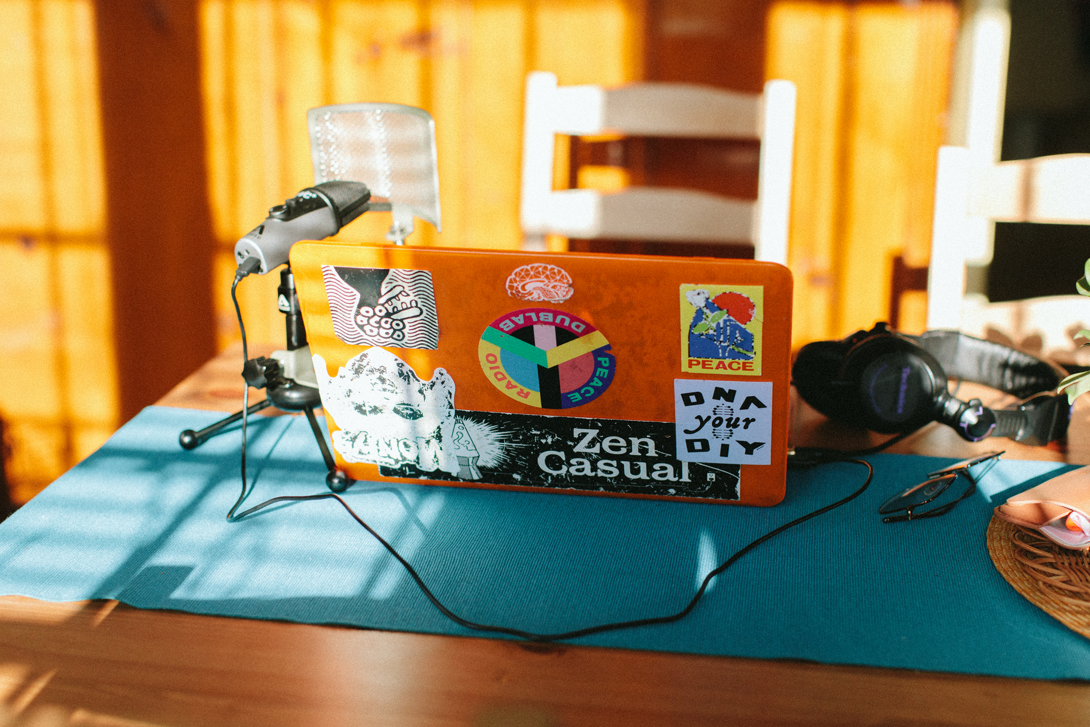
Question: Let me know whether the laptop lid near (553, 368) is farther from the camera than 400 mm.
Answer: yes

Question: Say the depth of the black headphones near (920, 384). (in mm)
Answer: 731 mm

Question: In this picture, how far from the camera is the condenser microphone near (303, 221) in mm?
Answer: 728 mm

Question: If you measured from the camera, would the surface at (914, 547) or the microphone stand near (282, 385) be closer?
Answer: the surface at (914, 547)

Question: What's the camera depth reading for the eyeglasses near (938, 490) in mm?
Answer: 696 mm

